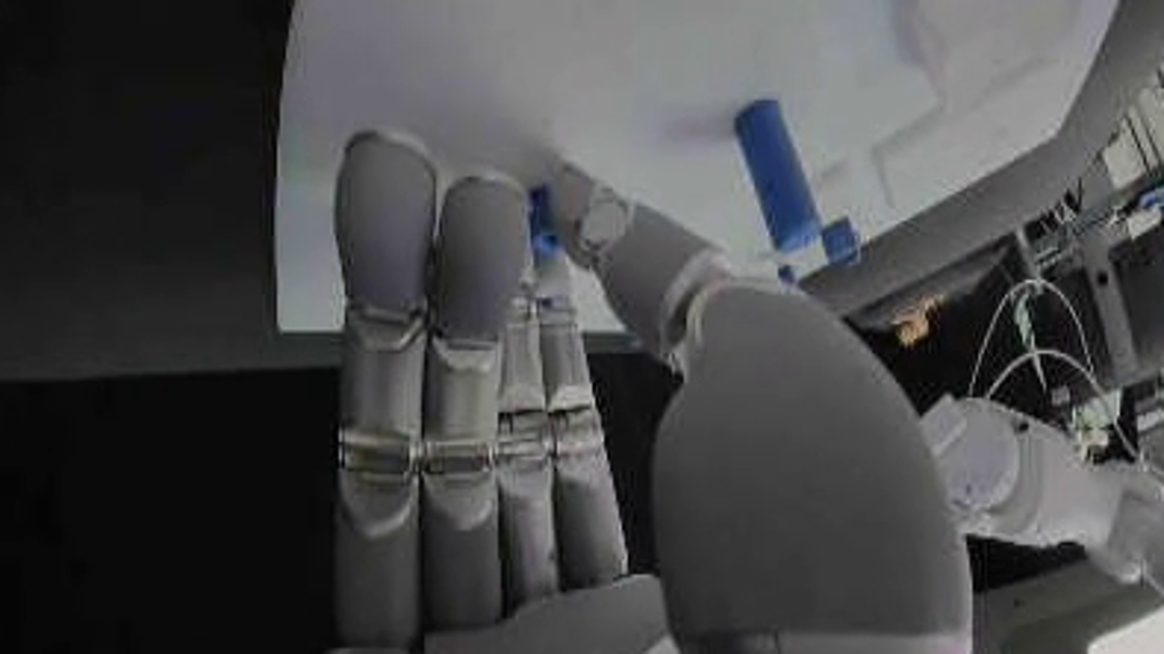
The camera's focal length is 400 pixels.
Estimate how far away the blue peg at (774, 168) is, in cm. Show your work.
Real size ≈ 4.4 cm
Endpoints: (751, 101), (802, 249)
Apparent size = sqrt((802 - 751)^2 + (249 - 101)^2) = 157 px
Distance from the camera = focal length * real size / apparent size = 400 * 4.4 / 157 = 11.2 cm
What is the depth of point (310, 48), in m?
0.064
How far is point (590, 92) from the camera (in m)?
0.111
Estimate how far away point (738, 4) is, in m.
0.092
